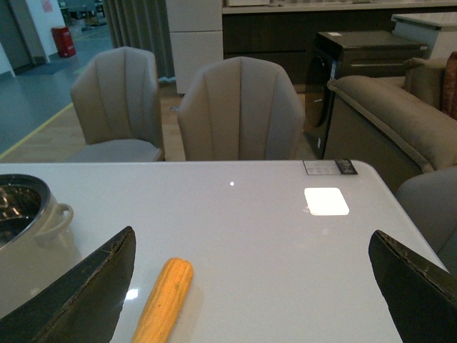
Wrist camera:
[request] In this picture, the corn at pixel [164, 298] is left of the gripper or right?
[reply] left
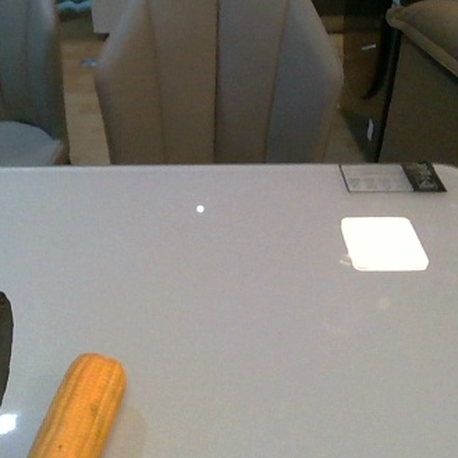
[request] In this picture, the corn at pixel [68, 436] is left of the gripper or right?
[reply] left
